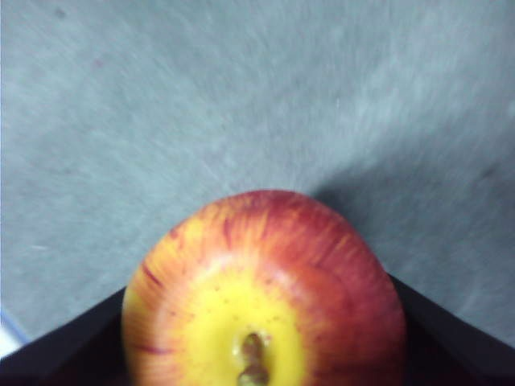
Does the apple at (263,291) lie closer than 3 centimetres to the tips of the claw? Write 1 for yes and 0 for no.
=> 0
